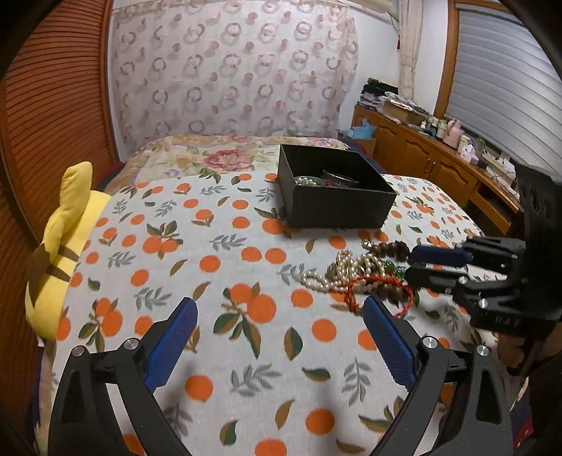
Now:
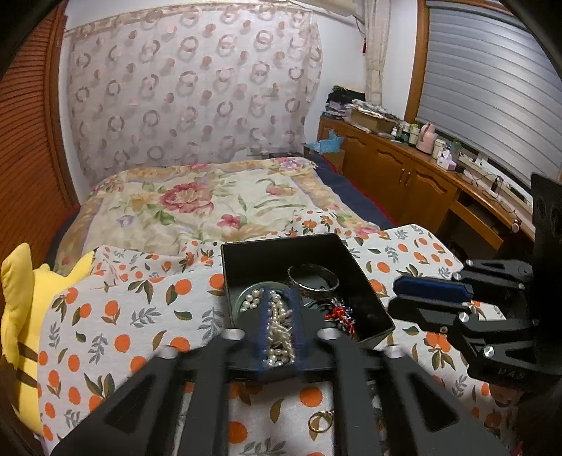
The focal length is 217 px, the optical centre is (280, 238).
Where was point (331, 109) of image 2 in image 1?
[365, 100]
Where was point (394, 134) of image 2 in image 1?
[423, 127]
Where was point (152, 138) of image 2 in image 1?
[194, 113]
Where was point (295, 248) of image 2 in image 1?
[329, 157]
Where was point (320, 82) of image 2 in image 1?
[356, 73]
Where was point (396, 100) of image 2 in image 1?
[427, 96]
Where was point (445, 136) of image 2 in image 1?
[470, 133]
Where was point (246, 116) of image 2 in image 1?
[285, 99]
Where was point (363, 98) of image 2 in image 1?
[395, 92]
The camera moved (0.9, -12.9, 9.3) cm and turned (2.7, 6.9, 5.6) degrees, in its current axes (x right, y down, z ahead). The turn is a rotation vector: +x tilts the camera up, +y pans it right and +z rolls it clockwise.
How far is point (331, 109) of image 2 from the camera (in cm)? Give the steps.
In image 1: (365, 100)
Lens distortion: too large to triangulate
Depth by eye ≈ 185.8 cm
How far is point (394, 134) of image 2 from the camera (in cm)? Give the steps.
In image 1: (423, 127)
Lens distortion: too large to triangulate
Depth by eye ≈ 145.5 cm
